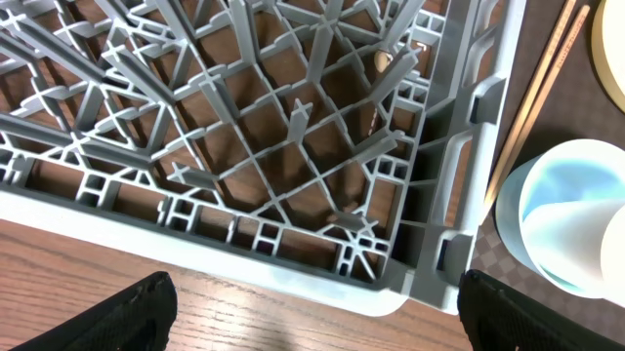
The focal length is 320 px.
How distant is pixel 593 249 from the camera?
200 mm

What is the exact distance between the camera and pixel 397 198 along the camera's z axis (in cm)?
26.6

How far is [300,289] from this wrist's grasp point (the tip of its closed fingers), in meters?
0.147

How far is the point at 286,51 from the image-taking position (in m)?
0.273

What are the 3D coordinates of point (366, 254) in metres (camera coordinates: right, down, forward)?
(0.042, 0.065, 0.259)

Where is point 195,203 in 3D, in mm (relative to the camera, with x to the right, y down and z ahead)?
(-93, 21, 247)

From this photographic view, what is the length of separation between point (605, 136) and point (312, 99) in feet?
0.921

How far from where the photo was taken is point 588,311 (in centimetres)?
28.0

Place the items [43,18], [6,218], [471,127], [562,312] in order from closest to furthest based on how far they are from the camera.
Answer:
[471,127] < [6,218] < [43,18] < [562,312]

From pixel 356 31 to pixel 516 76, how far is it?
0.156 m

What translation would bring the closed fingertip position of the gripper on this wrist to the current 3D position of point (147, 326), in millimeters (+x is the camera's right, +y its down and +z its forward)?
(-42, 5, -15)

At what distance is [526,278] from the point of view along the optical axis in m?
0.276

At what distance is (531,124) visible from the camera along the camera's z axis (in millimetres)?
286

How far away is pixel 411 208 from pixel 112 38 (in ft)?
0.902

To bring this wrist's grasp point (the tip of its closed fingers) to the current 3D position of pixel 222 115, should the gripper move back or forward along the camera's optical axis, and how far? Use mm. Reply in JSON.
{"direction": "forward", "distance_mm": 131}

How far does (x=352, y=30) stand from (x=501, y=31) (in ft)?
0.394

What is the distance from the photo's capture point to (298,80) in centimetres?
27.3

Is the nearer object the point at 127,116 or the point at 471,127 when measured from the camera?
the point at 471,127

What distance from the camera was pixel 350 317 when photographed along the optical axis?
0.261 m

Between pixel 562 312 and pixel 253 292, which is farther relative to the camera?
pixel 562 312

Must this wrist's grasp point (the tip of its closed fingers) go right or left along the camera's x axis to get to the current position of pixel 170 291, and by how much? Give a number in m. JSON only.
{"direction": "left", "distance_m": 0.042}

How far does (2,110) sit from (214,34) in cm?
17.5

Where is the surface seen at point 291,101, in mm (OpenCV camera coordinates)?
(-20, -63, 269)

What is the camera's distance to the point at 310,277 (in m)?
0.233

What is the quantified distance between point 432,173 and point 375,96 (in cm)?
7.7

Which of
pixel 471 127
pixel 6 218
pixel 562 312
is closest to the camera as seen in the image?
pixel 471 127
